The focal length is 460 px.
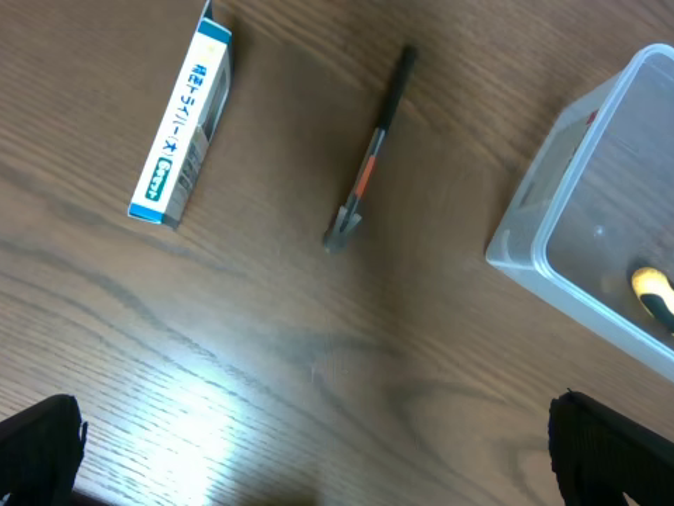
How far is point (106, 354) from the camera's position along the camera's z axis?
13.50 inches

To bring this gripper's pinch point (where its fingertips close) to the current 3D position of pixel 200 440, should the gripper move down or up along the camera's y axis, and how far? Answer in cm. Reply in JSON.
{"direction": "down", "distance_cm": 11.2}

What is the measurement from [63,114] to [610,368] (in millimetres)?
504

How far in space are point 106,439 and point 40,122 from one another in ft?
0.807

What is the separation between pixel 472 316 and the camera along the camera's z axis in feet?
1.281

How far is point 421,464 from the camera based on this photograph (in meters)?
0.379

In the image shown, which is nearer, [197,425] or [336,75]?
[197,425]

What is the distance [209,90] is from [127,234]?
0.133m

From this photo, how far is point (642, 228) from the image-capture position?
0.419 metres

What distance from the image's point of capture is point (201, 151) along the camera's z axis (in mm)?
332

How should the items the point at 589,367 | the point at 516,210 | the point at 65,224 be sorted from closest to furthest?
1. the point at 65,224
2. the point at 516,210
3. the point at 589,367

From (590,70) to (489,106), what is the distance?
0.349ft

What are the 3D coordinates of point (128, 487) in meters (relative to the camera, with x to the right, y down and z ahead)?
(-0.160, 0.179, 0.343)

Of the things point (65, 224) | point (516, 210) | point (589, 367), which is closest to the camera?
point (65, 224)

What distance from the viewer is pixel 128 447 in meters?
0.343

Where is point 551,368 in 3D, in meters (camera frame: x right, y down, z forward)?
(0.187, 0.101, 0.400)

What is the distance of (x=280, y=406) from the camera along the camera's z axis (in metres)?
0.363

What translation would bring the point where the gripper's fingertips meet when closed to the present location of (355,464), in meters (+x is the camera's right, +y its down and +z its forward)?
(0.018, 0.138, 0.275)

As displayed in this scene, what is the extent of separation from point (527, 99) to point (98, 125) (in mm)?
360

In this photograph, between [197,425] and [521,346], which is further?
[521,346]

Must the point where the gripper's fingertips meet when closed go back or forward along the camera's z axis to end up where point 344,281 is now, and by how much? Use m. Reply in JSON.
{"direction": "forward", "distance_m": 0.279}

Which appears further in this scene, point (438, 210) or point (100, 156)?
point (438, 210)

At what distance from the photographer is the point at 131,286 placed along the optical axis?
1.140ft

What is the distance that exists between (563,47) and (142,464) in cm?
50.2

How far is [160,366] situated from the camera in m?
0.349

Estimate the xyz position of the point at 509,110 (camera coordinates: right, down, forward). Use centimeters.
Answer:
(15.1, -12.5, 40.3)

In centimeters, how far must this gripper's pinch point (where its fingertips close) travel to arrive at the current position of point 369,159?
28.2
